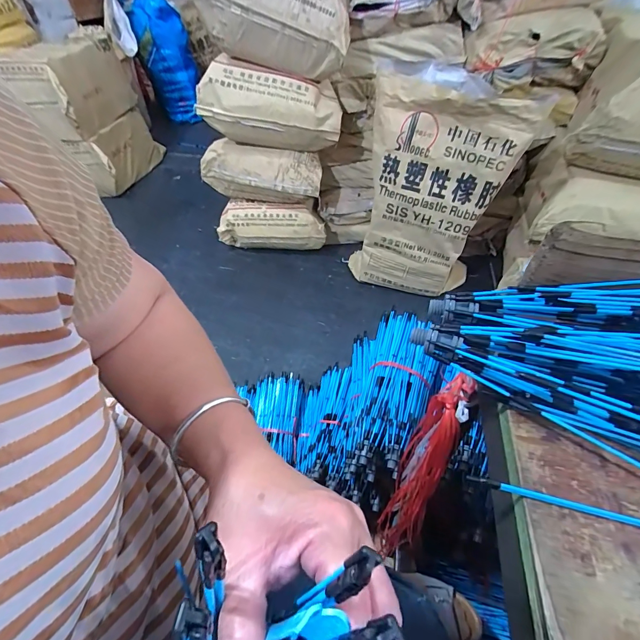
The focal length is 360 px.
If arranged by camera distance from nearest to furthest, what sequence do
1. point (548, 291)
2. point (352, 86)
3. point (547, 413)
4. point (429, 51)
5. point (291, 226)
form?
1. point (547, 413)
2. point (548, 291)
3. point (429, 51)
4. point (352, 86)
5. point (291, 226)

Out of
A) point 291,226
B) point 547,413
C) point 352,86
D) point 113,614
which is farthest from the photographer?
point 291,226

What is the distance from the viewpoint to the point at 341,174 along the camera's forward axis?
5.328 ft

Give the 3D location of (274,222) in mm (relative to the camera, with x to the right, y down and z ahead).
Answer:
(-210, -448, 1656)

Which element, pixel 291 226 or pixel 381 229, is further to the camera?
pixel 291 226

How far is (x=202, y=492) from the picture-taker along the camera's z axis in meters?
0.323

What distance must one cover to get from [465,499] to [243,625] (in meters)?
0.517

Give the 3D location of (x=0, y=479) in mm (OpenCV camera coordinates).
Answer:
(-105, 52, 118)

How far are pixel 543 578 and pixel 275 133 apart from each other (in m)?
1.509

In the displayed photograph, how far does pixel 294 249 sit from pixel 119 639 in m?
1.640

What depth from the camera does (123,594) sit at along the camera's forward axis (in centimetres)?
20.6

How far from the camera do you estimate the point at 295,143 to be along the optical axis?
142.7 centimetres

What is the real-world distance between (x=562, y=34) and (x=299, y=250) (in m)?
1.191

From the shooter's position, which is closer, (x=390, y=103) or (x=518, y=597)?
(x=518, y=597)

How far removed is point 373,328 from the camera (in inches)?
53.76

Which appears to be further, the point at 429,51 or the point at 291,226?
the point at 291,226

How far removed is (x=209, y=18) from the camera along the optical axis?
1208mm

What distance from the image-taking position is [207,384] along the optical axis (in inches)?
9.72

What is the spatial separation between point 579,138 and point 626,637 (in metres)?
1.259

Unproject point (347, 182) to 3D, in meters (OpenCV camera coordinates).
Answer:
(0.125, -0.626, 1.639)

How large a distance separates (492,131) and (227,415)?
1120 millimetres

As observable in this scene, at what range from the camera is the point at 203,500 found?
31.6 centimetres

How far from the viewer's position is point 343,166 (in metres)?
1.598
